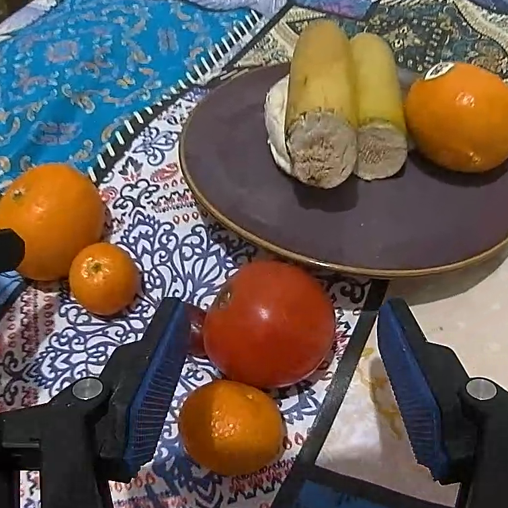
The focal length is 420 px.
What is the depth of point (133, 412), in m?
0.072
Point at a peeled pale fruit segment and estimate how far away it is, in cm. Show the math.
Location: (320, 103)
Opposite edges: (286, 104), (356, 104)
Size in pixels = 356 - 286 = 70 px
Real size ≈ 3.1 cm
Depth = focal length * real size / size in pixels = 420 * 3.1 / 70 = 18.6 cm
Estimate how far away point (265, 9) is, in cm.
35.2
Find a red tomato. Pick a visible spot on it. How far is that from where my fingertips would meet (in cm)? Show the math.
Where the fingertips would meet: at (284, 322), depth ≈ 12.9 cm
Red tomato: at (268, 325), depth ≈ 13.3 cm
Ahead = object depth - fingertip depth = 13.3 - 12.9 = 0.4 cm
Right of the fingertips ≈ -0.5 cm
Down from the fingertips ≈ 0.2 cm
Total distance = sqrt(ahead^2 + right^2 + down^2) = sqrt(0.4^2 + (-0.5)^2 + 0.2^2) = 0.7 cm
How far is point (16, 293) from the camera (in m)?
0.190
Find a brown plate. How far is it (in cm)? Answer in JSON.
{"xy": [429, 219], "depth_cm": 19.5}
